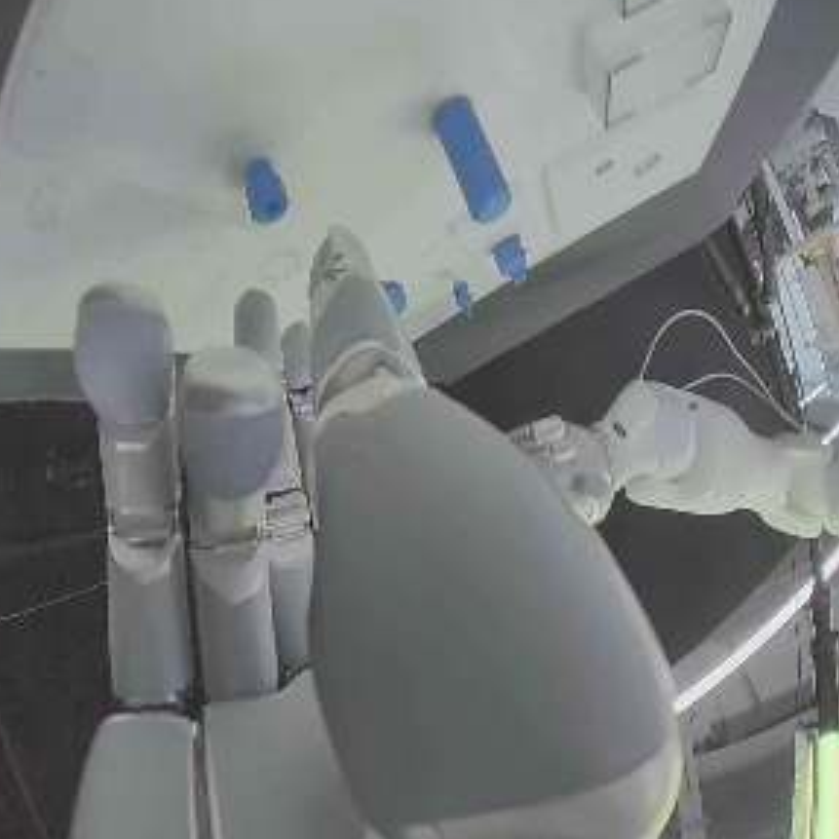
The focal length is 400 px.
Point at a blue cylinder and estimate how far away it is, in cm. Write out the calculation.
Location: (457, 127)
Edge pixels: (447, 100), (495, 216)
Apparent span = √((495 - 447)² + (216 - 100)²) = 126 px
Physical span ≈ 4.4 cm
Depth = focal length × physical span / apparent span = 400 × 4.4 / 126 = 14.0 cm
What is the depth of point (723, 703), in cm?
194.1
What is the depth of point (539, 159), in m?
0.200
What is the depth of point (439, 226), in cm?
23.7
